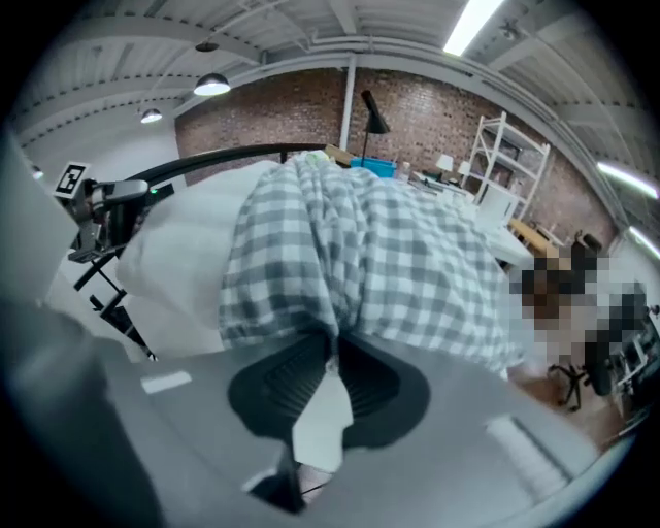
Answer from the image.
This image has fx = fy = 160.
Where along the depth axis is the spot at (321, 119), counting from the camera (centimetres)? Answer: I'd estimate 221 cm.
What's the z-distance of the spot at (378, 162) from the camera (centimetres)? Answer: Roughly 117 cm.
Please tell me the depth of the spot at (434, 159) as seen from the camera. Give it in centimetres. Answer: It's about 203 cm away.
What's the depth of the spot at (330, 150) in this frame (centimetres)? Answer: Close to 102 cm.
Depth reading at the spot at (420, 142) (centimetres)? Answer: About 197 cm.
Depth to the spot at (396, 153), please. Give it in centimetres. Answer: Looks like 220 cm.
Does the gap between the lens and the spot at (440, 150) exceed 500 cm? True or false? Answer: false
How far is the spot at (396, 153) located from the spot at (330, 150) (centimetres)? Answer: Around 185 cm.
